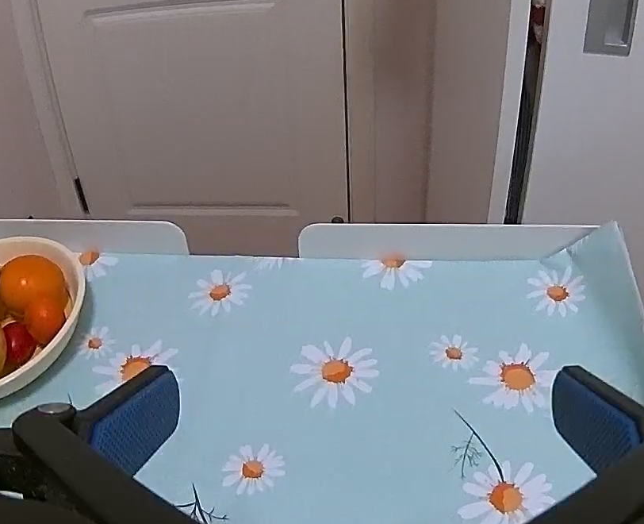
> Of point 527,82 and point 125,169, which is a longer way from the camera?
Point 125,169.
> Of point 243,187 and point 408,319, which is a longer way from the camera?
Point 243,187.
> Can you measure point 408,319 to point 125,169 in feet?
4.1 ft.
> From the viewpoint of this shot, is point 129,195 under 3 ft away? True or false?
False.
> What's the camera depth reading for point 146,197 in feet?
5.2 ft.
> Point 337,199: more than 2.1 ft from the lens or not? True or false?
True.
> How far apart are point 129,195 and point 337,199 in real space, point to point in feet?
1.9 ft.
